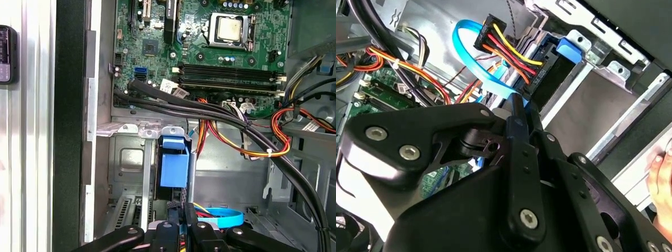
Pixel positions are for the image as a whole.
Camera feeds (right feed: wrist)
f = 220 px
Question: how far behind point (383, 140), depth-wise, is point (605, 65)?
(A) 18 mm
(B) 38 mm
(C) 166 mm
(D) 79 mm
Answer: (D) 79 mm

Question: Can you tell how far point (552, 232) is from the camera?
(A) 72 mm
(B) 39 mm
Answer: (A) 72 mm

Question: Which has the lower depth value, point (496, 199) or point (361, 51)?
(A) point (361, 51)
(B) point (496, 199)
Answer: (B) point (496, 199)

